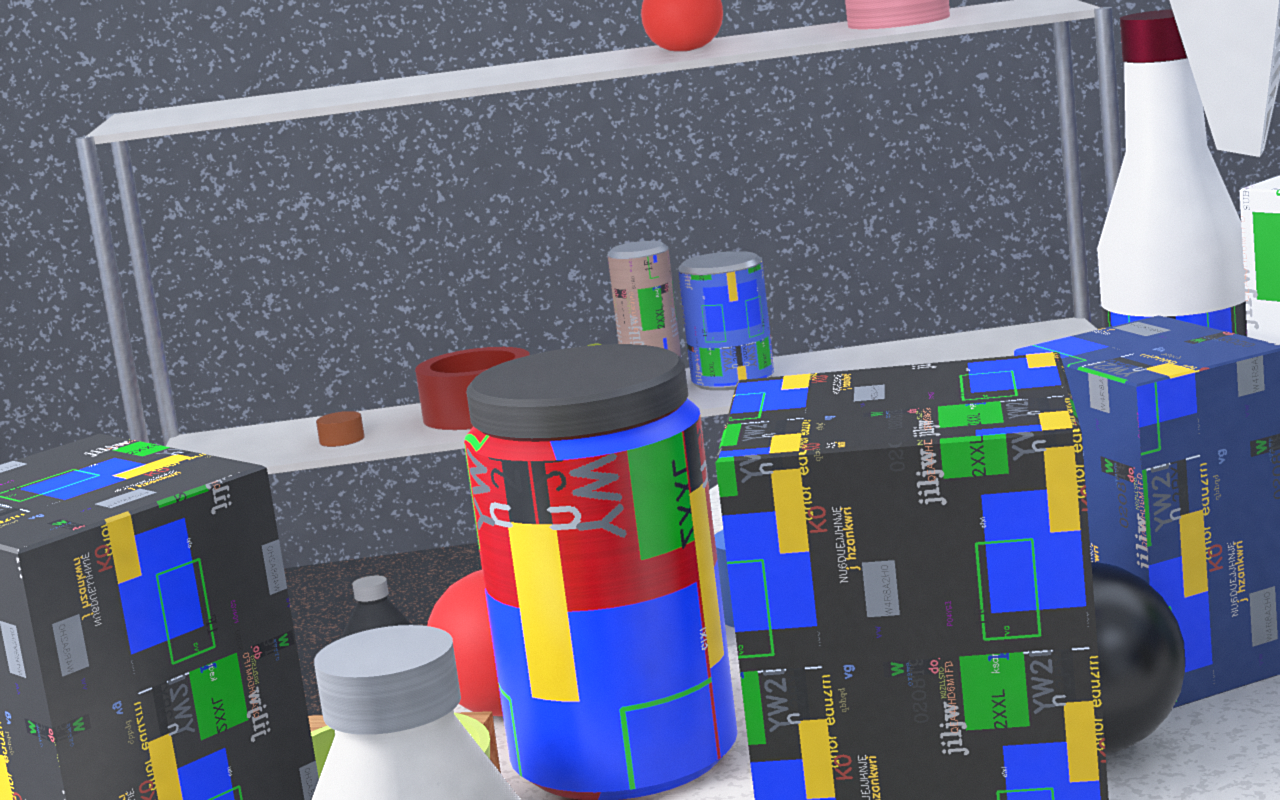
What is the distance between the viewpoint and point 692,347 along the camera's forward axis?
2.021 metres

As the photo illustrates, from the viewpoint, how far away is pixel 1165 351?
835 mm

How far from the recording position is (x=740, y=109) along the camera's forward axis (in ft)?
11.539

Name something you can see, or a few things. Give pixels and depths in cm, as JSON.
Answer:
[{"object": "jar", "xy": [600, 570], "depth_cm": 78.4}]

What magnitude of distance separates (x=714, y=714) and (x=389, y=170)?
275.9 cm

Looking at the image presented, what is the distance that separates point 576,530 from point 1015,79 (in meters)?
2.866

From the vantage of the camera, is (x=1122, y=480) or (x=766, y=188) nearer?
(x=1122, y=480)

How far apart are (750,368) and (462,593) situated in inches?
44.98

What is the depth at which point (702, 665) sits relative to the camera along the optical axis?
80.9 cm

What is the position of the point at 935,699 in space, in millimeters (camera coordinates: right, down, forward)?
(62, 62, 480)

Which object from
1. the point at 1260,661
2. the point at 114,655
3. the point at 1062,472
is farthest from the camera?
the point at 1260,661

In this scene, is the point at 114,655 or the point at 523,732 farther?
the point at 523,732

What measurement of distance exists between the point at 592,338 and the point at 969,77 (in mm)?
704

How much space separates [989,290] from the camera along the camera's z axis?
3.611 m

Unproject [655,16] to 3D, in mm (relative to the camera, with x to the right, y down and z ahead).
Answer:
(13, -322, 1934)

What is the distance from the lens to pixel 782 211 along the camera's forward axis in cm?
356.0

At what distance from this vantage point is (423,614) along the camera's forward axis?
3.356 m

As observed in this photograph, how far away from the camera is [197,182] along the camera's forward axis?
349.3 centimetres
